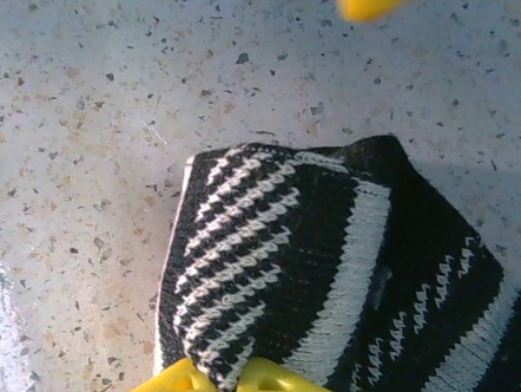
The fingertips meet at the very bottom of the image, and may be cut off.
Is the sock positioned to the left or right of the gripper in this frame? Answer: Right
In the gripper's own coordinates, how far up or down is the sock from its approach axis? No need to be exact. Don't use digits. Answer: Up: three centimetres
